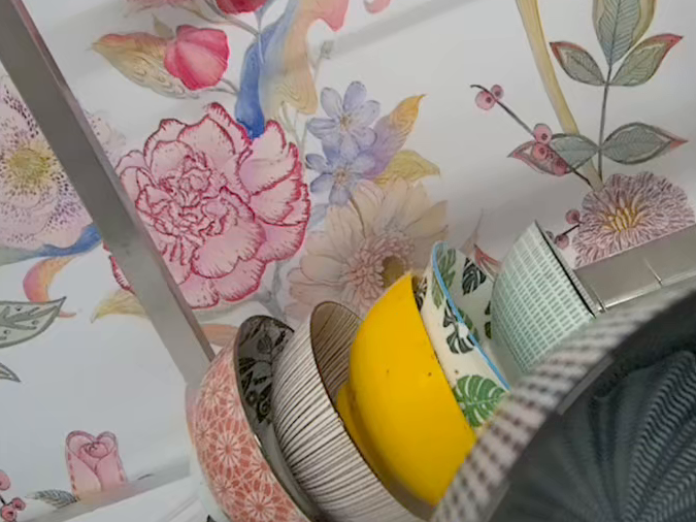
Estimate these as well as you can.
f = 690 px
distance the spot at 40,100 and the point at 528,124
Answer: approx 29.7 centimeters
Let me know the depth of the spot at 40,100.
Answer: Roughly 34.8 centimeters.
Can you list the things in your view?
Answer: Patterned bowls, a yellow bowl, floral backdrop, metal bars
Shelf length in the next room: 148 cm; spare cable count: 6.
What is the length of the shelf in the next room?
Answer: 148 cm
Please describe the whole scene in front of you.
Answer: A row of colorful bowls, including a plain yellow one and others with various patterns, sits tilted on edge near some metal bars. Behind them is a white surface printed with large pink, purple and blue flowers and leaves. A dark, ridged surface with a checkered edge fills the lower right corner.
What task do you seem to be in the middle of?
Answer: Handling or putting away bowls
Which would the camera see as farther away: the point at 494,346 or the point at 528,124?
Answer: The point at 528,124.
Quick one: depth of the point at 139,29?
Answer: 45.6 centimeters from the camera.
